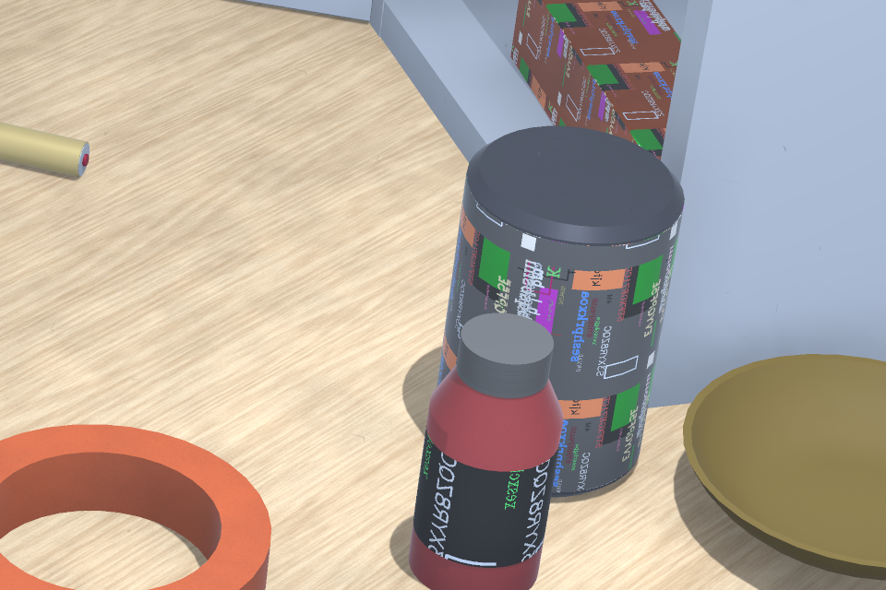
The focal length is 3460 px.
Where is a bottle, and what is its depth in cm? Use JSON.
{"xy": [488, 460], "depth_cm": 110.6}
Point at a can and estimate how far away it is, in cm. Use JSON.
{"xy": [574, 275], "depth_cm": 113.9}
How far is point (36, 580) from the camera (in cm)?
108.1
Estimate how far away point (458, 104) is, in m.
1.385
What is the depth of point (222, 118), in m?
1.388
